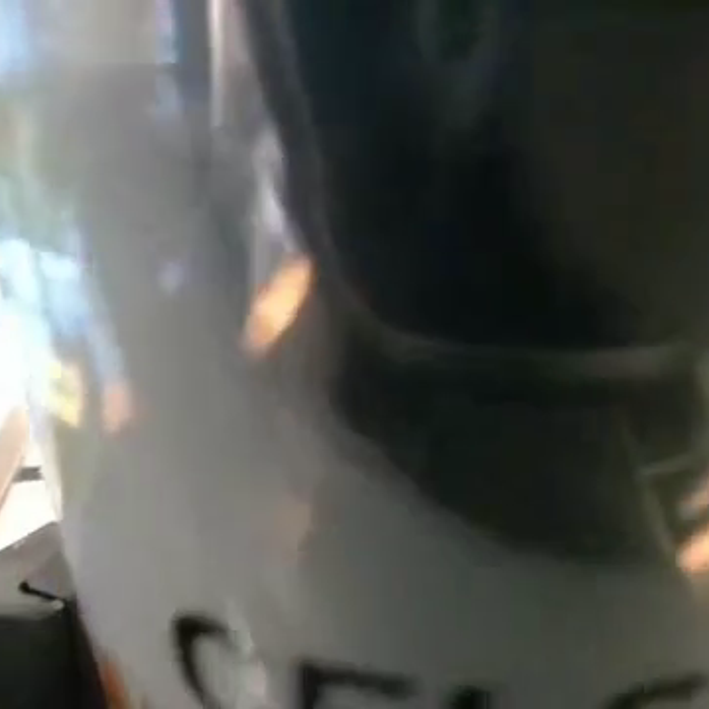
how much do we shift the wrist sideways to center the fingers on the white can at (335, 453)
I need it in m. Digits only. Count right as positive.
-0.008

Please tell me the depth of the white can at (335, 453) as seen from the camera. I need it in m. Digits only.
0.049

